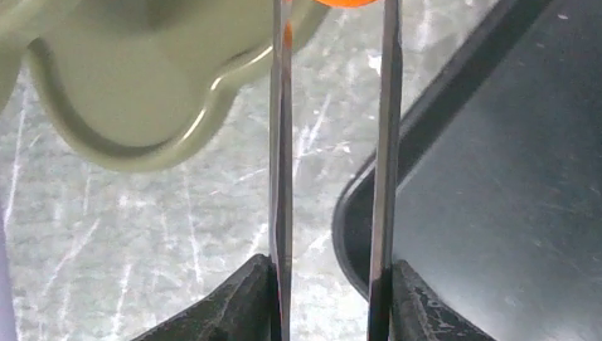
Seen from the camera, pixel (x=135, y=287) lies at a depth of 38.7 cm.
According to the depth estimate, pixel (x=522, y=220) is 25.5 cm from the camera.
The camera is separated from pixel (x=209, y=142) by 34.4 cm.
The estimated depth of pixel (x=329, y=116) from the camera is 30.2 cm.
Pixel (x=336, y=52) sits 29.7 cm from the camera.
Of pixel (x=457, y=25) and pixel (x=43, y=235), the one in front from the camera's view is pixel (x=457, y=25).
